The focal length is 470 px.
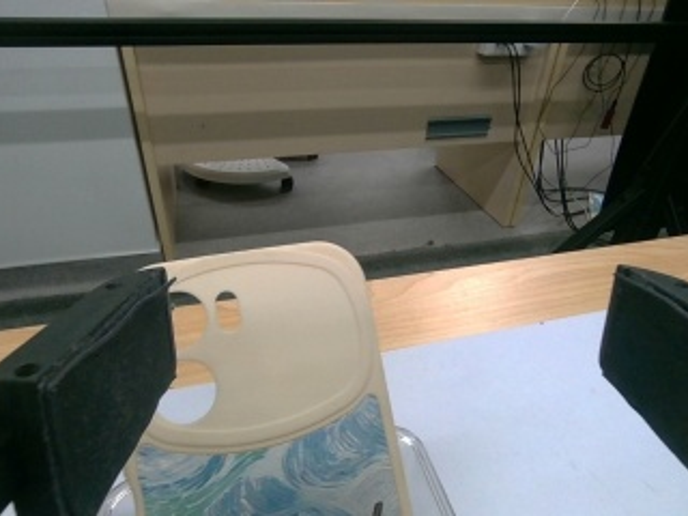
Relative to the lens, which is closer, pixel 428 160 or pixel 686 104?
pixel 686 104

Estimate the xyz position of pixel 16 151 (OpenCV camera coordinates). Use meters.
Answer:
(-0.777, -0.252, 1.078)

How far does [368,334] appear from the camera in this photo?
15.3 centimetres

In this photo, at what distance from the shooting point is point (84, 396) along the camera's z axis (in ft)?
0.207

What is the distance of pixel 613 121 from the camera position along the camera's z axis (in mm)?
1591

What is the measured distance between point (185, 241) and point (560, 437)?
4.746 ft

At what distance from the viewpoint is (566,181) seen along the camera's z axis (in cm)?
174.4

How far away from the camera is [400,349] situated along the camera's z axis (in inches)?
11.60

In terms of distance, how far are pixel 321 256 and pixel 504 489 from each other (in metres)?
0.153

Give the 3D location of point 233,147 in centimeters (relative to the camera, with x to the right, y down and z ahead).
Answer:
(-30.5, -30.5, 127.4)

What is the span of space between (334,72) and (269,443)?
1219 mm

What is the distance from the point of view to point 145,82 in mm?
1116

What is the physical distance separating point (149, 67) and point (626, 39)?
1102 millimetres

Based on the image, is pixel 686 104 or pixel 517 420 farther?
pixel 686 104

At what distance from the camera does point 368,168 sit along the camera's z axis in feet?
6.835

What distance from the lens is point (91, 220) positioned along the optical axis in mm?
1223

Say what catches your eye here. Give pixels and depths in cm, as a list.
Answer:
- phone case (282, 377): 14.5 cm

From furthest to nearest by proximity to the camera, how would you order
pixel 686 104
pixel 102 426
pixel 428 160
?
1. pixel 428 160
2. pixel 686 104
3. pixel 102 426
